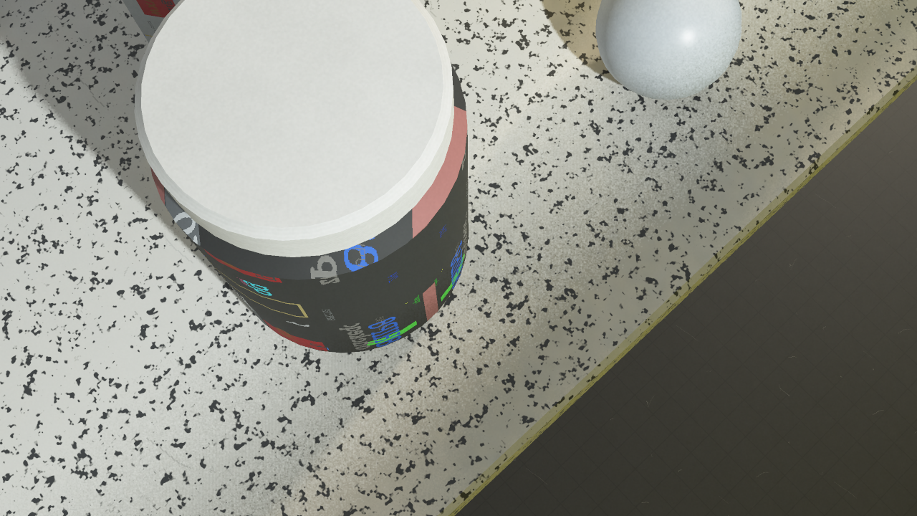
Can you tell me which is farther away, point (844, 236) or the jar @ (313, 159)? point (844, 236)
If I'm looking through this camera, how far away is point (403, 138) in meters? approximately 0.200 m
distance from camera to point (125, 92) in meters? approximately 0.317 m
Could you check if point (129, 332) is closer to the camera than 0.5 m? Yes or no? yes
